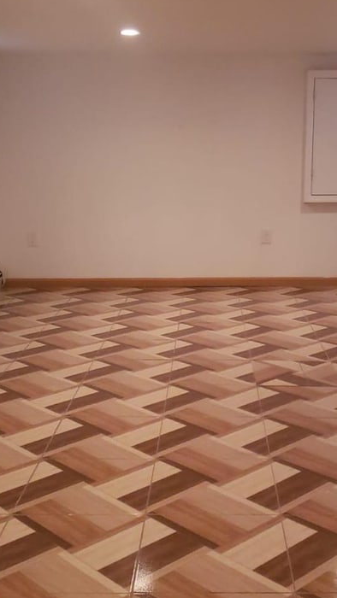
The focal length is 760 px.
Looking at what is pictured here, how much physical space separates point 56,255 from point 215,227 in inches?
58.0

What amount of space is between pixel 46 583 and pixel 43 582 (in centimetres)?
1

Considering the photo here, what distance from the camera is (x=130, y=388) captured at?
4.16m

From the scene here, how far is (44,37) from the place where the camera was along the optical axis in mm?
5621

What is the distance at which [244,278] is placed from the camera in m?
7.03

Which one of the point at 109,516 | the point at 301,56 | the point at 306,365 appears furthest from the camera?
the point at 301,56

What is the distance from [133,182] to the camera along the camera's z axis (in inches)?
272

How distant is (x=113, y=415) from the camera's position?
3.77 metres

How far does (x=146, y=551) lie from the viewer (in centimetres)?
254

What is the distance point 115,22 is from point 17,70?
2.06 metres

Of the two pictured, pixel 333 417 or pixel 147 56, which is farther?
pixel 147 56

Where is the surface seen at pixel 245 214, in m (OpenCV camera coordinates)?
(0.70, -0.77, 6.93)

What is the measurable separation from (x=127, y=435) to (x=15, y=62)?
434 cm

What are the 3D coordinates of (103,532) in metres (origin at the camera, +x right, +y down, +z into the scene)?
(-0.22, 0.81, 2.67)

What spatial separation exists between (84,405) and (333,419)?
125cm

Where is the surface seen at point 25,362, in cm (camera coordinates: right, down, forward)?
(-87, 38, 468)

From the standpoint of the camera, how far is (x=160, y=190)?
6.91 metres

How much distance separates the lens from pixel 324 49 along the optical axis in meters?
6.30

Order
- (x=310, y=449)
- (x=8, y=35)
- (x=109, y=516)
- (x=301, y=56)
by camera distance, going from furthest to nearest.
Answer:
(x=301, y=56) > (x=8, y=35) > (x=310, y=449) > (x=109, y=516)

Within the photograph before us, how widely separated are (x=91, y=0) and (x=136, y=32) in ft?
3.99

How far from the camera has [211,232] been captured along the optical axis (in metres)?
6.98

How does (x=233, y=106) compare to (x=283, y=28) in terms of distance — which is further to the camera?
(x=233, y=106)

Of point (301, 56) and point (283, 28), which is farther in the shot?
point (301, 56)
